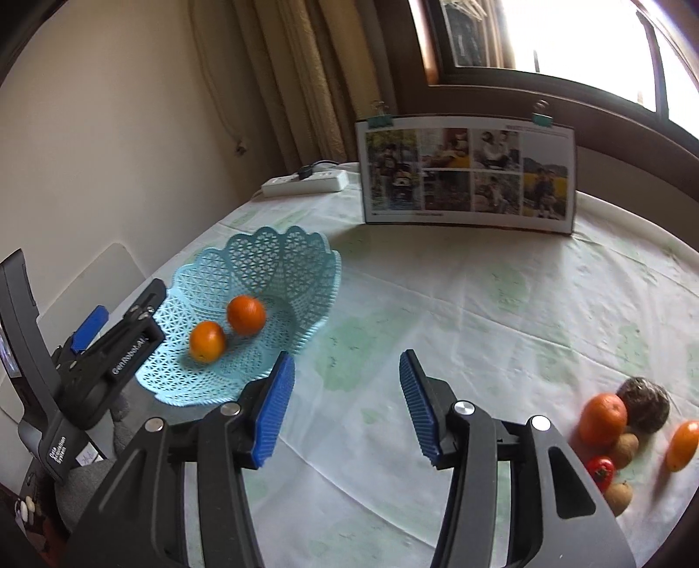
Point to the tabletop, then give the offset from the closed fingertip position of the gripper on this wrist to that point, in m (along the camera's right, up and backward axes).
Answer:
(481, 297), offset (0.121, 0.028, -0.096)

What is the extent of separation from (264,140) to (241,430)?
92.1 centimetres

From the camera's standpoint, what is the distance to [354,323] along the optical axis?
0.24 metres

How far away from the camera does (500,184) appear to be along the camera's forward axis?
10.68 inches

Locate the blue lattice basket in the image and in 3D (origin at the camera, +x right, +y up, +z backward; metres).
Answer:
[306,262], at (-0.042, 0.026, -0.270)

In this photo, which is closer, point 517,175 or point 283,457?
point 283,457

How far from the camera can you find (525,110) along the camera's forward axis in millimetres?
441

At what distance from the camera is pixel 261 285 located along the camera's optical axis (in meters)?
0.29

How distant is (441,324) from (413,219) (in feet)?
0.55

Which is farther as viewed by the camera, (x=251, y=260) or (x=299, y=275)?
(x=251, y=260)

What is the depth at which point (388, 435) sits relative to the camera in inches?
6.21

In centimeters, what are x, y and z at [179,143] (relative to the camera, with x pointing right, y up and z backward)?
(-48.5, 41.8, -58.0)

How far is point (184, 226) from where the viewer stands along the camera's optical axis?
27.02 inches

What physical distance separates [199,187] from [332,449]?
79.8 centimetres

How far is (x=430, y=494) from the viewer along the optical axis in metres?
0.12

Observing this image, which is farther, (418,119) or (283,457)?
(418,119)

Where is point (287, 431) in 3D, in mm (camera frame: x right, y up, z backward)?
(-44, -104, -173)

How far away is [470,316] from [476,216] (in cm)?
15.4

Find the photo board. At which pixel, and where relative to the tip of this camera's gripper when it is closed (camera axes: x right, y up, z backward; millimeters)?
(468, 171), offset (145, 179, -151)

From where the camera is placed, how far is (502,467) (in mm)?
120
